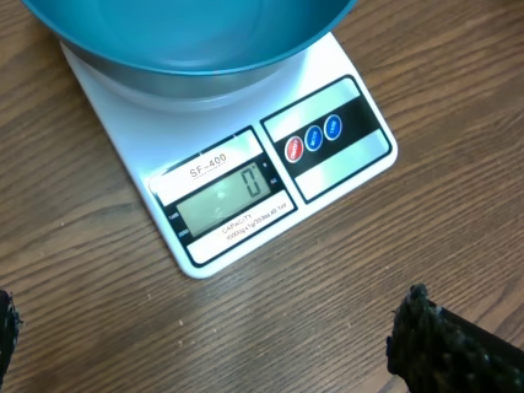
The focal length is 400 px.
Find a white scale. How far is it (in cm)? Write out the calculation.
Pixel: (247, 157)
Endpoints: (126, 167), (342, 50)
Apparent size = √((342 - 126)² + (167 - 50)²) = 246 px
Real size ≈ 15.0 cm
Depth = focal length · real size / apparent size = 400 · 15.0 / 246 = 24.4 cm
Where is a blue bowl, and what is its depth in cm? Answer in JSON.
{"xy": [181, 12], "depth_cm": 22.5}
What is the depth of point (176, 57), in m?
0.219
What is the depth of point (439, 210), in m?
0.255
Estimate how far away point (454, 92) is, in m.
0.276
